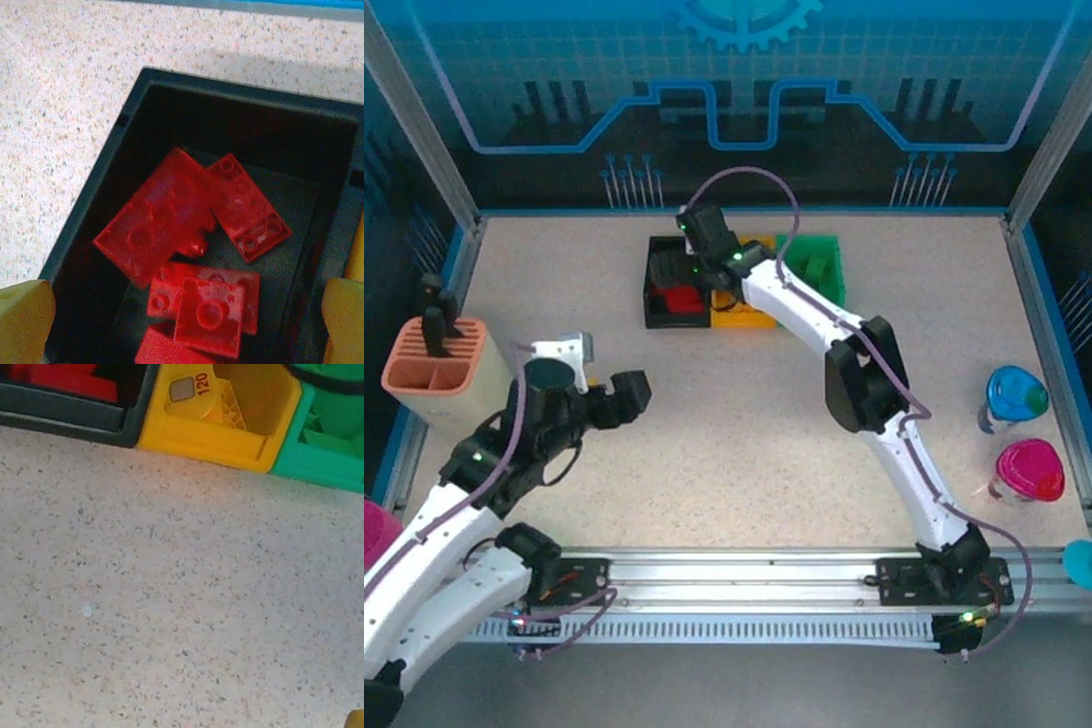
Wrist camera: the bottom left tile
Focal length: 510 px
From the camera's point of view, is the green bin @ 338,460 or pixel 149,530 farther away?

The green bin @ 338,460, I'd say.

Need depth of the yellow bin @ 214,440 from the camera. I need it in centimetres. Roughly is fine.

It's 38 centimetres away.

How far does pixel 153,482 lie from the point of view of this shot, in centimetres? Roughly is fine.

That's 39 centimetres.

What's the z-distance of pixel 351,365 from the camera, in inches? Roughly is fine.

Around 20 inches.

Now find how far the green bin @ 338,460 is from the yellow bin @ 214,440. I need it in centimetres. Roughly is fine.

It comes to 13 centimetres.

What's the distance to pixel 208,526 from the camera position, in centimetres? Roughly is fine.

40 centimetres, roughly.

